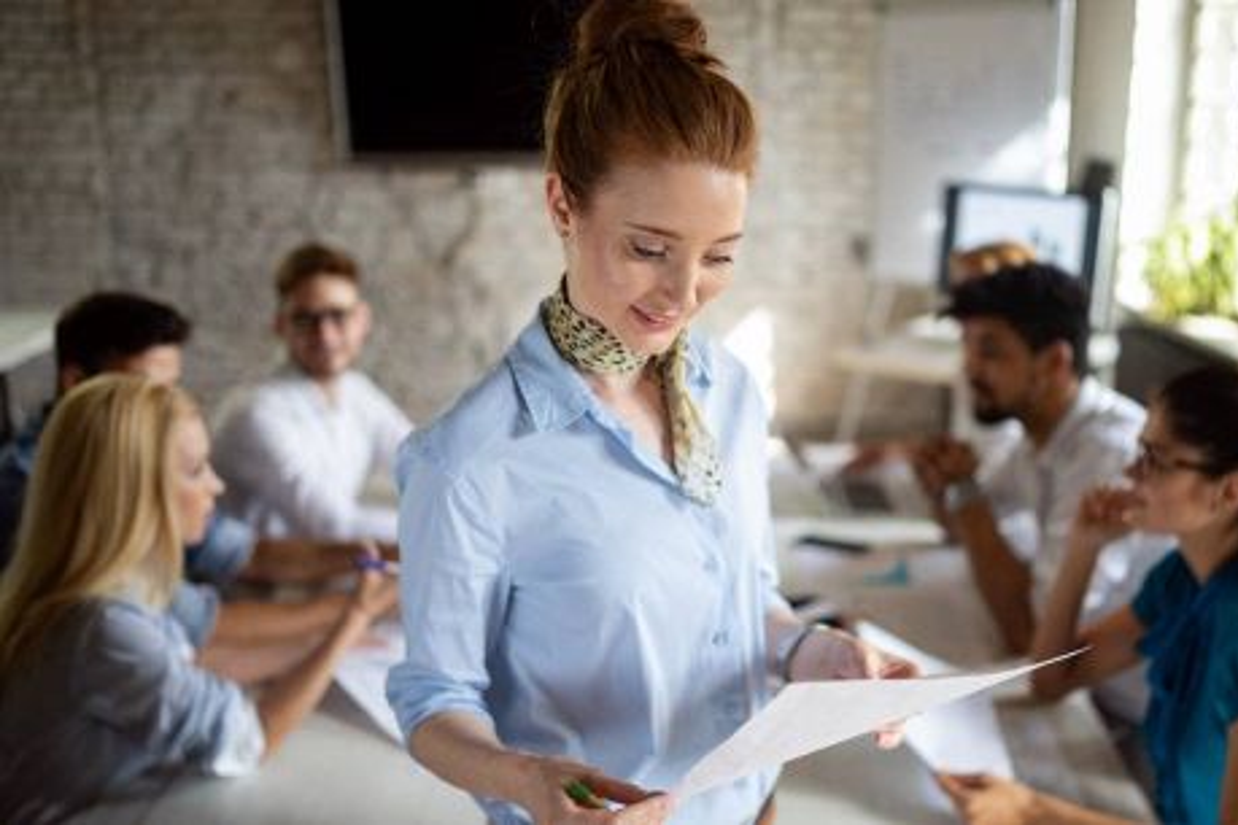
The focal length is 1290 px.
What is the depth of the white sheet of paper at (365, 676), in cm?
184.9
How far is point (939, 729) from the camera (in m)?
1.693
